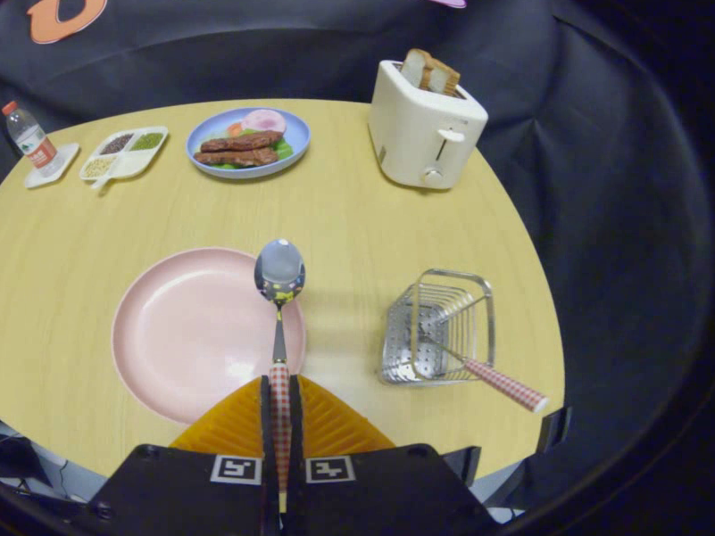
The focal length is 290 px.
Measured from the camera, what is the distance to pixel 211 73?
1.487ft

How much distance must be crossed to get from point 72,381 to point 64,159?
503 mm

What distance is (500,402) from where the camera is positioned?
0.289 metres

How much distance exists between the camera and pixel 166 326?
245 millimetres

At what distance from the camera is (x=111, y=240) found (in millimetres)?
278

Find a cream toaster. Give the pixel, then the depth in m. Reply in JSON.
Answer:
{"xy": [422, 131], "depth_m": 0.320}

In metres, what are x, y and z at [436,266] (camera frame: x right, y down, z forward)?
(0.105, -0.002, 0.366)

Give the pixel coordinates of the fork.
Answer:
(478, 372)

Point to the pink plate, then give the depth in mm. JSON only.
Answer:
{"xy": [184, 332], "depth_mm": 249}

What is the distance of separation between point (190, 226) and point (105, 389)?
0.262 m

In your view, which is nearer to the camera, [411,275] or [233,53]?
[411,275]

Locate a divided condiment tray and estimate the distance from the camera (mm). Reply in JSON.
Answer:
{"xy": [124, 152], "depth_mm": 331}

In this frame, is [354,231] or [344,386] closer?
[344,386]

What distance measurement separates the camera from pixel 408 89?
29.4 centimetres

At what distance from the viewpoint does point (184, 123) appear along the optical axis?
0.414 m

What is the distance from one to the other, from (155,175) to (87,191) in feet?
0.454

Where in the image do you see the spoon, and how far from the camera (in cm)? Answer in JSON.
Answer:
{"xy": [279, 287], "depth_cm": 18.4}

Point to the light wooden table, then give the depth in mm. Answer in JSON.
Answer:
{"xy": [50, 287], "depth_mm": 220}

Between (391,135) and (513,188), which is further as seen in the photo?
(513,188)

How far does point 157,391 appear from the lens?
0.203 meters

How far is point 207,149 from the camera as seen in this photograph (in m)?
0.347

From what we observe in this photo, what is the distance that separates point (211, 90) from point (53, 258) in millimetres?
565

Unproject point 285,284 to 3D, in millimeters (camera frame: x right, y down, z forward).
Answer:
(-47, 13, 184)
